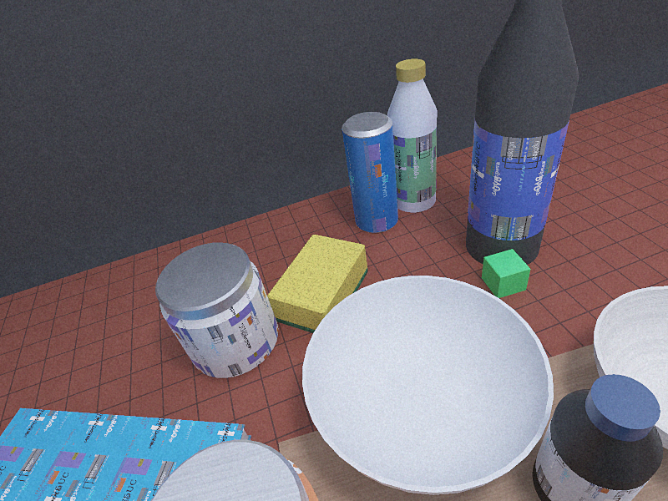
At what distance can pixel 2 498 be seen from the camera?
324 millimetres

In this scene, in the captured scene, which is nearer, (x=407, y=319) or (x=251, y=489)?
(x=251, y=489)

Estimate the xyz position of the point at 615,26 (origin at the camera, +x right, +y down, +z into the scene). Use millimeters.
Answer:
(438, -349, 668)

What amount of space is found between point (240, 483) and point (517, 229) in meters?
0.330

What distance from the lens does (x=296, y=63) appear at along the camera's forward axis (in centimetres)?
54.3

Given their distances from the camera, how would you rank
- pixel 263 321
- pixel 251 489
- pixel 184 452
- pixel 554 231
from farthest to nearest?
pixel 554 231
pixel 263 321
pixel 184 452
pixel 251 489

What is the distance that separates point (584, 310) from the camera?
39.5 centimetres

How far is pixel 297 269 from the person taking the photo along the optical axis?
43.4cm

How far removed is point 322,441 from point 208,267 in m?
0.170

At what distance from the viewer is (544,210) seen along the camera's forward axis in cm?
40.5

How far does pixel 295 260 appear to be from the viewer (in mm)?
444

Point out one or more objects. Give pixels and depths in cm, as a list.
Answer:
- bottle [600,443]: 22.2 cm
- can [371,170]: 45.7 cm
- sponge [317,281]: 41.7 cm
- bowl [427,384]: 35.9 cm

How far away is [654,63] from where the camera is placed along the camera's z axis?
29.09 inches

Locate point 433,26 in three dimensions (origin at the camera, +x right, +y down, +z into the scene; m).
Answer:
(0.133, -0.299, 0.573)

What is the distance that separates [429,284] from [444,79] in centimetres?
38.1

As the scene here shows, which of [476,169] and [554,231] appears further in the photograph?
[554,231]

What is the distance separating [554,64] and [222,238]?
0.409 metres

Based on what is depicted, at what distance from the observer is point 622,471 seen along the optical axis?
220 millimetres
